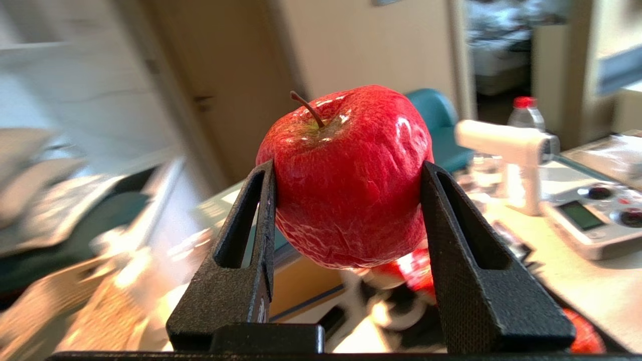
The point at <338, 277> is how far from the camera?
about 729 mm
Tell me the distance from the camera to the point at <369, 287>.
about 719 mm
I want to know how far the point at <160, 320> is from the point at <338, 277>.
about 412 mm
Has the point at <160, 320> got more than 1200 mm of space between it and the camera?
no
